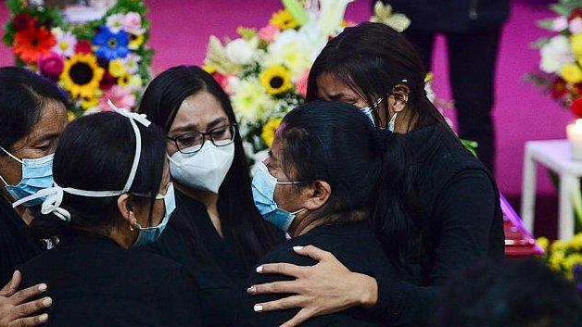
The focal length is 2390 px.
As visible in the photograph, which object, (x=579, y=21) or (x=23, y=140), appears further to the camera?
(x=579, y=21)

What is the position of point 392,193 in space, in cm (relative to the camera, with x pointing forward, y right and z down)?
(396, 17, 5)

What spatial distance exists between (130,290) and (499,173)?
676cm

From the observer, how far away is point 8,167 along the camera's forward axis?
4.37 m

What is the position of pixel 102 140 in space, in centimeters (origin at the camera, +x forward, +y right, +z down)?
(367, -29, -4)

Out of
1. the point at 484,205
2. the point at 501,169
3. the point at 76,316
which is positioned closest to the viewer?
the point at 76,316

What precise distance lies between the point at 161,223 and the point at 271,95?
223 centimetres

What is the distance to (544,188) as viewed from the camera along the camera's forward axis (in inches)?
390

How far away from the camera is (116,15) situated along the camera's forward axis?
6.85 metres

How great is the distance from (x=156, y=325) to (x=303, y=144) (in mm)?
448

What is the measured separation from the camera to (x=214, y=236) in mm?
5126

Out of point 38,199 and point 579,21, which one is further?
point 579,21

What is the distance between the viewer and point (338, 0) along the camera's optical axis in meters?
6.40

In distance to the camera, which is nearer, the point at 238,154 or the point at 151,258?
the point at 151,258

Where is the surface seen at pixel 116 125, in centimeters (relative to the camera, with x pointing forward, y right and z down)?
(370, -27, -6)

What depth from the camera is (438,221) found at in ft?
14.2

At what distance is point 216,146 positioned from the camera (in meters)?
5.16

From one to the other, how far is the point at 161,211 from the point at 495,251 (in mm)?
839

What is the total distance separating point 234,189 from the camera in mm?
5336

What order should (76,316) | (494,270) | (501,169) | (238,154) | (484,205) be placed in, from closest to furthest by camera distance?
(494,270) < (76,316) < (484,205) < (238,154) < (501,169)

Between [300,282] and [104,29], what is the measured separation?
10.6 ft

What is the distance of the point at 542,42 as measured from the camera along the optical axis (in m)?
8.45

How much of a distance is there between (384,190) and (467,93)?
4.84 metres
